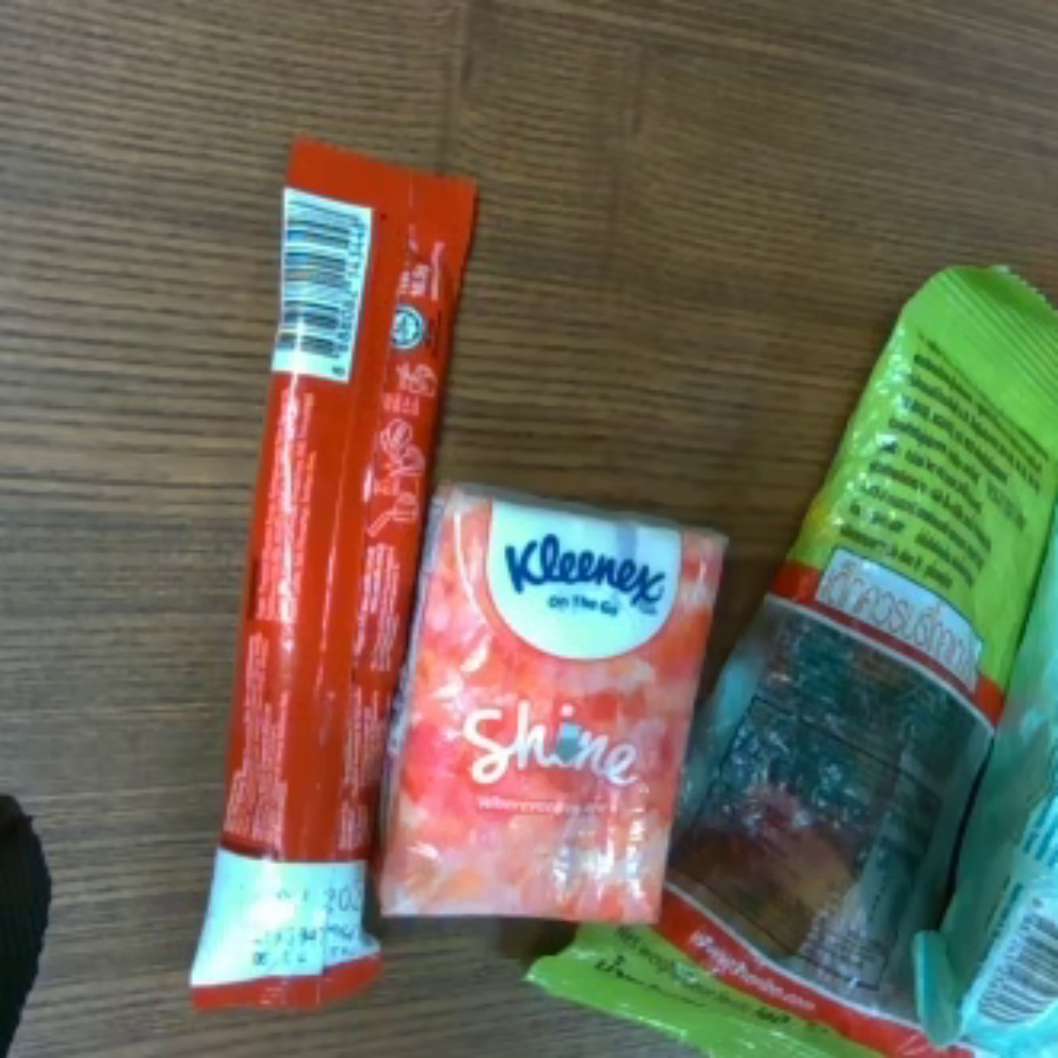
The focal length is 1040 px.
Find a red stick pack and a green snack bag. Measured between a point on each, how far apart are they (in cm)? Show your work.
Red stick pack: pixel (375, 244), depth ~ 18.7 cm
Green snack bag: pixel (851, 717), depth ~ 20.7 cm
Offset in the image plane ~ 12.8 cm
Depth offset = 20.7 - 18.7 = 2.0 cm
Distance = sqrt(offset in the image plane**2 + depth offset**2) = sqrt(12.8**2 + 2.0**2) = 13.0 cm
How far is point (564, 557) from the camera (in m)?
0.180
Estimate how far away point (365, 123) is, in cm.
19.0
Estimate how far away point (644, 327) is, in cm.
21.4
